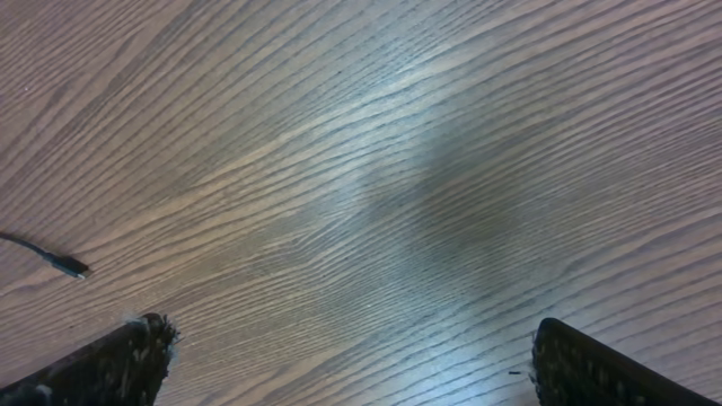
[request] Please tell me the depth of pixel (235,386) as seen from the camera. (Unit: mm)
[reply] about 309 mm
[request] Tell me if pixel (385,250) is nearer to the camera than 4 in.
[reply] no
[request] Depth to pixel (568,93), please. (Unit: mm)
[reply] about 228 mm
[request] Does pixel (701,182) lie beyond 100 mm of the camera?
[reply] yes
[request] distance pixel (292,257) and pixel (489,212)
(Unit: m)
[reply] about 0.146 m
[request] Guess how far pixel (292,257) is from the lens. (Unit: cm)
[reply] about 28.0 cm
